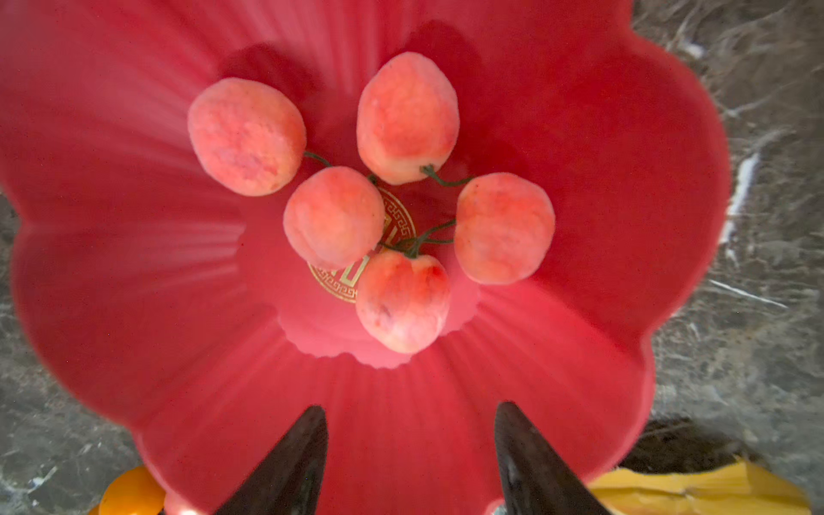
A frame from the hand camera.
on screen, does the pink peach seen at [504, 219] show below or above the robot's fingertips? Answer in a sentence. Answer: The pink peach seen at [504, 219] appears above the robot's fingertips in the shot.
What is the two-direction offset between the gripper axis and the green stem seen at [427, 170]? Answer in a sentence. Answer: It's 0.6 centimetres to the right and 6.5 centimetres up in the gripper's frame.
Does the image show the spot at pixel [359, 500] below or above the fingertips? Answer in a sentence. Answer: In the image, the spot at pixel [359, 500] is below the fingertips.
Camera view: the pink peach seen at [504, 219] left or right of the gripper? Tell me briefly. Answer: Hmm, right.
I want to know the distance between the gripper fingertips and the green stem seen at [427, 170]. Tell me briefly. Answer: It measures 8.6 centimetres.
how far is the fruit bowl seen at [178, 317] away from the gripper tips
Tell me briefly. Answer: Something like 12.7 centimetres.
